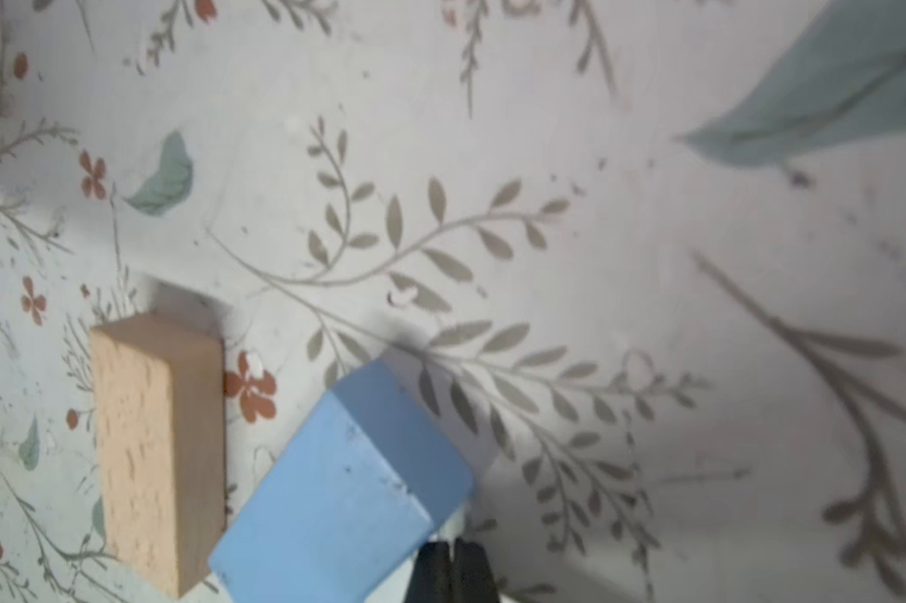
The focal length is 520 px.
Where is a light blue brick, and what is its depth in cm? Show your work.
Location: (342, 524)
Endpoints: (283, 450), (399, 566)
Size in pixels = √((399 - 283)² + (566 - 450)²) = 164 px
Actual size ≈ 2.8 cm
Distance from the camera = focal length × actual size / size in pixels = 520 × 2.8 / 164 = 8.9 cm
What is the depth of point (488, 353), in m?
0.091
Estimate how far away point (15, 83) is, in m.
0.145
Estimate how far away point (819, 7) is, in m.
0.062
